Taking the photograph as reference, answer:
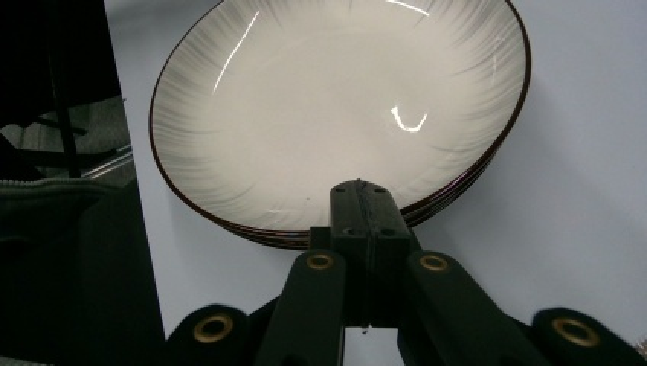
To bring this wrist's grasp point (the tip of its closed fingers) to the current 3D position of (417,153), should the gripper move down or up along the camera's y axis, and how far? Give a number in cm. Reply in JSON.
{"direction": "up", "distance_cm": 2.1}

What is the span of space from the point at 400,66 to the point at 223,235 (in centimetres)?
14.0

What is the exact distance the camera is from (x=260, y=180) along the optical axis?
0.177 meters

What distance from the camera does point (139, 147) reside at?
0.773 ft

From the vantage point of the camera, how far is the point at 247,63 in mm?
212

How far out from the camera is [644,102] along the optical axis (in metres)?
0.169

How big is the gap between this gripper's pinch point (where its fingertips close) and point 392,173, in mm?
60

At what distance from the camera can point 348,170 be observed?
0.561 feet

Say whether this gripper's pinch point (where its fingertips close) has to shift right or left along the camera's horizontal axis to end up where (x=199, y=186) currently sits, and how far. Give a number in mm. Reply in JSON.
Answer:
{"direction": "left", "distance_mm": 70}

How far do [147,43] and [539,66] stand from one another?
309mm

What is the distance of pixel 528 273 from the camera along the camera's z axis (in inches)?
5.63

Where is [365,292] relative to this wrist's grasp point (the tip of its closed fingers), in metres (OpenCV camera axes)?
(0.001, 0.018, -0.039)

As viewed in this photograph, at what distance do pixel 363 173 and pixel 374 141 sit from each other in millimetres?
20

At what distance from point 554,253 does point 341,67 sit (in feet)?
0.491

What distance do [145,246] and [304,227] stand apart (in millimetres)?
128

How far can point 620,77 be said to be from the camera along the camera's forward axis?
0.179 metres

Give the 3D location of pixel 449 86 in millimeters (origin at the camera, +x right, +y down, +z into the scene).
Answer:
(66, -51, 173)

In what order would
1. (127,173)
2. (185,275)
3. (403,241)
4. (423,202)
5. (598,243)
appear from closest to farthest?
(403,241) < (423,202) < (598,243) < (185,275) < (127,173)

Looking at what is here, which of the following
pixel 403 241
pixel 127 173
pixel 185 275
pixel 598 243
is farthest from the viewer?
pixel 127 173

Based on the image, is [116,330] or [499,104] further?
[116,330]

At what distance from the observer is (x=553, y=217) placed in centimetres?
15.2

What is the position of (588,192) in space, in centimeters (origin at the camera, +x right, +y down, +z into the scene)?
(12.4, 0.5, 15.4)

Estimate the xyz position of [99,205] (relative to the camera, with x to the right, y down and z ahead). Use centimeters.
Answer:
(-17.7, 1.8, 26.2)

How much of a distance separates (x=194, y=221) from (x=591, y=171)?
0.209 metres

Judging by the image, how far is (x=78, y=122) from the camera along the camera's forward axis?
1.468 m

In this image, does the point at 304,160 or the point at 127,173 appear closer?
the point at 304,160

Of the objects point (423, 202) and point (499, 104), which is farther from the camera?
point (499, 104)
